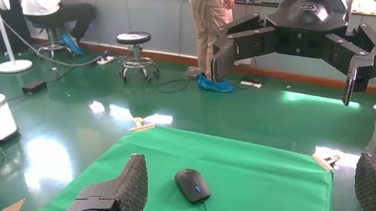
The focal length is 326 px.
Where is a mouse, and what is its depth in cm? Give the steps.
Location: (192, 185)
Opposite edges: (181, 193), (203, 178)
Apparent span = √((203 - 181)² + (193 - 178)²) = 27 px
Real span ≈ 5.7 cm
Distance = focal length × real span / apparent span = 326 × 5.7 / 27 = 68.8 cm
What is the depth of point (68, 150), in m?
2.17
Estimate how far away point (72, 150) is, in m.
2.18
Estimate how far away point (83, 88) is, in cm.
299.5
